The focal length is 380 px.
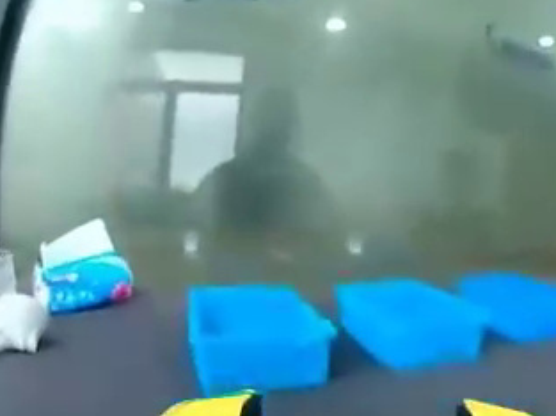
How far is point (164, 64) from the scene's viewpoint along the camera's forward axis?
1.873ft

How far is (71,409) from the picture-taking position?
24.5 cm

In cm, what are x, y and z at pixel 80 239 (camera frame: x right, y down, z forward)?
(-28.9, 3.6, 49.4)

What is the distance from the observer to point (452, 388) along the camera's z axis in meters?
0.283

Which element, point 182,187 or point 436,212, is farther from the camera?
point 436,212

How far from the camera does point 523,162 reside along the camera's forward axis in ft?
2.234

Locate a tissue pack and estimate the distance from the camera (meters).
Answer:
(86, 274), 0.467 meters

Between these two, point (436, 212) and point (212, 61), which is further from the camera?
point (436, 212)

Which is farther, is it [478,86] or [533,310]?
[478,86]

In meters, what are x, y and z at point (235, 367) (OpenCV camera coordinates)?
(-0.039, 0.126, 0.286)

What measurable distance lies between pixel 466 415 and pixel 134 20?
0.679 m

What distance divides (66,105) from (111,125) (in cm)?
9.7

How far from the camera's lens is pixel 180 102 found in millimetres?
579

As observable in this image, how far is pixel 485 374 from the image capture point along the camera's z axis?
0.981ft

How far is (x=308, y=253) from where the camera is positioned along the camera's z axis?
62.2 cm

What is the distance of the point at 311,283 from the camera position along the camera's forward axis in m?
0.626

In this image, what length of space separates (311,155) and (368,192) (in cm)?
11.8

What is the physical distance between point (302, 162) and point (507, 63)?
0.506m
